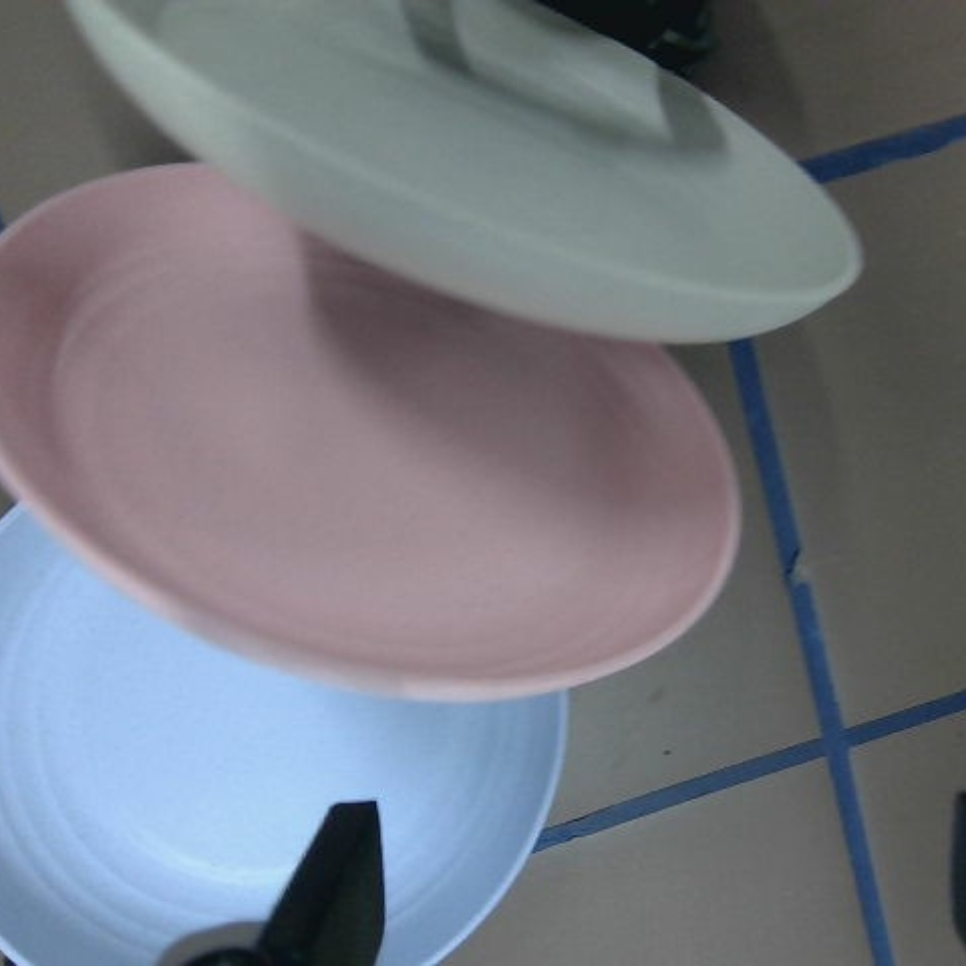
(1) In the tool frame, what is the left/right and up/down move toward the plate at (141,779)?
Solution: 159 mm to the left and 54 mm down
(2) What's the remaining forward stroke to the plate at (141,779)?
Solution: about 142 mm
